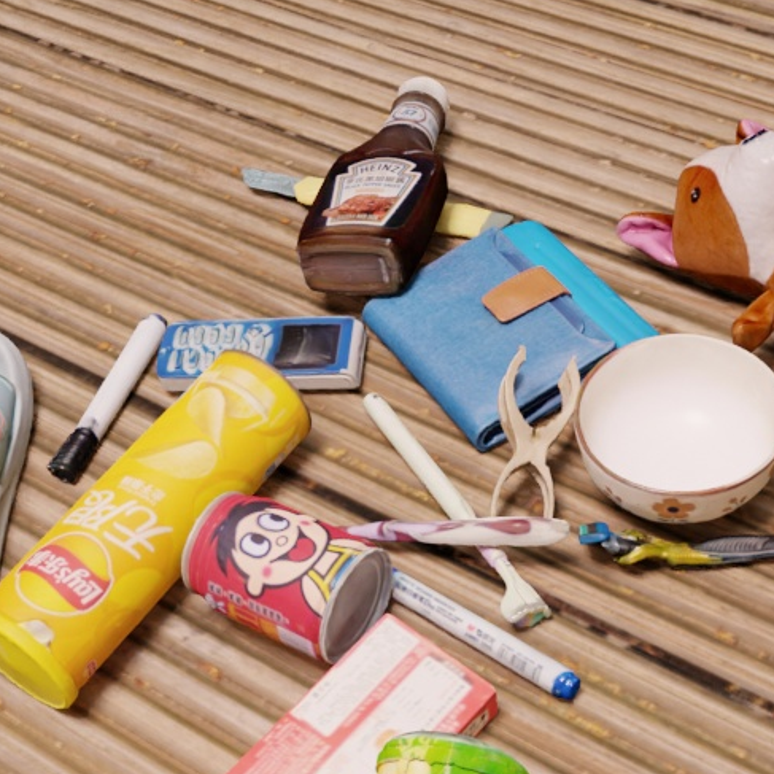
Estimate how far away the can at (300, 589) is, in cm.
76.4
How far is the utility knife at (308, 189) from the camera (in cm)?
97.4
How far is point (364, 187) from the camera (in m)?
0.92
